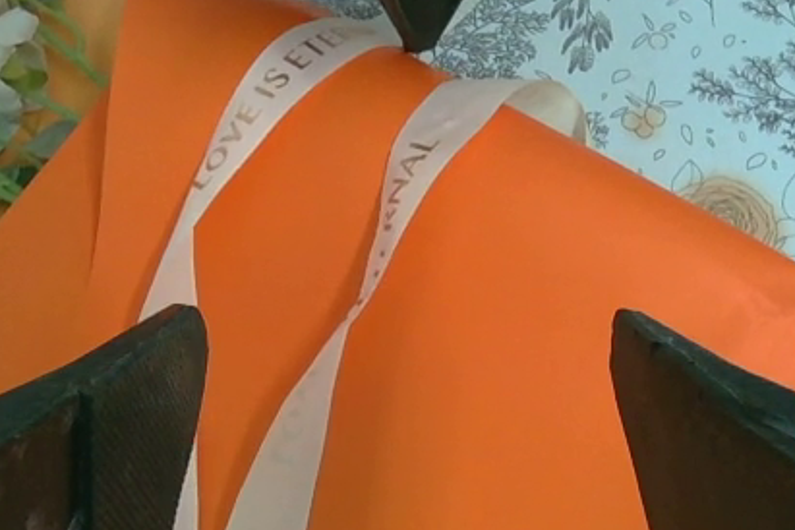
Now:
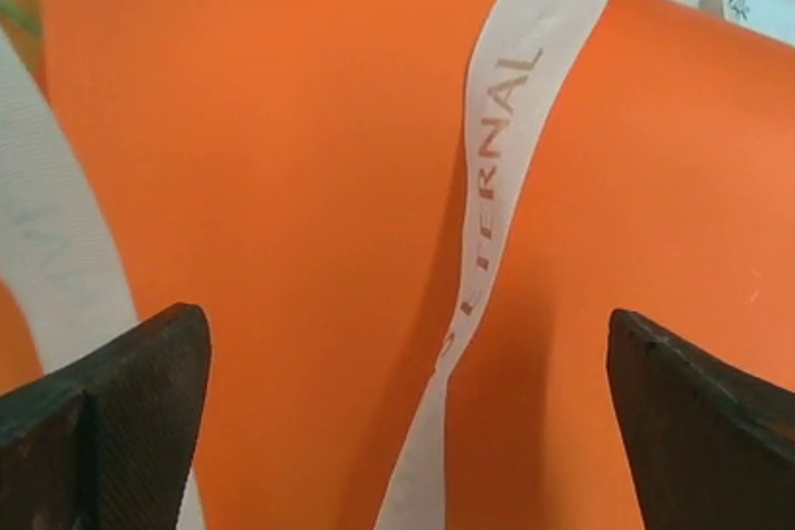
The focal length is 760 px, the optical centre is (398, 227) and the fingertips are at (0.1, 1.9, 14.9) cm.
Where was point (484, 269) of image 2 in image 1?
[375, 277]
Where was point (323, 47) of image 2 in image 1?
[298, 119]
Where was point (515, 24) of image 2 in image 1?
[427, 122]
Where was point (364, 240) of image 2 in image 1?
[302, 250]
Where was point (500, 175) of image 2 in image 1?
[397, 215]
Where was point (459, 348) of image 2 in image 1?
[349, 322]
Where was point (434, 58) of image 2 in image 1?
[370, 138]
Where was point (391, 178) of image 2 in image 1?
[328, 212]
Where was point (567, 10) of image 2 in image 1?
[463, 117]
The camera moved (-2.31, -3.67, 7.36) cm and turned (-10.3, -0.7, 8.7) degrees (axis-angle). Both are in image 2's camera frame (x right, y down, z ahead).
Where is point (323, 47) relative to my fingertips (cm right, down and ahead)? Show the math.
Same point in image 1: (298, 119)
Lens distortion: small
With the camera's turn undone = (298, 119) rotated by (10.3, 0.7, -8.7) degrees = (277, -8)
Disparity in y = -8 − 47 = -55 px
Pixels from centre = -8 − 227 = -235 px
Depth = (focal length × move down − pixels from centre × move ahead) / disparity = (760 × (-3.67) − (-235) × 7.36) / (-55) = (-2789.2 − (-1729.6)) / (-55) = -1059.6 / (-55) = 19.3 cm
Right of the camera = (x − centre x) × depth / focal length = (323 − 398) × 19.3 / 760 = -1.9 cm
Down from the camera = (y − centre y) × depth / focal length = (47 − 227) × 19.3 / 760 = -4.6 cm
Offset = (right, down, depth) − fingertips = (-1.9, -4.6, 19.3) − (0.1, 1.9, 14.9) = (-2.0, -6.5, 4.4) cm
Between the fingers? no
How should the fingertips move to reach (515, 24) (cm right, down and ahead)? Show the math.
Same point in image 1: (427, 122)
Lens distortion: small
With the camera's turn undone = (427, 122) rotated by (10.3, 0.7, -8.7) degrees = (410, -26)
Disparity in x = 410 − 515 = -105 px
Pixels from centre = 410 − 398 = 12 px
Depth = (focal length × move right − pixels from centre × move ahead) / disparity = (760 × (-2.31) − 12 × 7.36) / (-105) = (-1755.6 − 88.32) / (-105) = -1843.92 / (-105) = 17.6 cm
Right of the camera = (x − centre x) × depth / focal length = (515 − 398) × 17.6 / 760 = 2.7 cm
Down from the camera = (y − centre y) × depth / focal length = (24 − 227) × 17.6 / 760 = -4.7 cm
Offset = (right, down, depth) − fingertips = (2.7, -4.7, 17.6) − (0.1, 1.9, 14.9) = (2.6, -6.6, 2.7) cm
Between the fingers? no
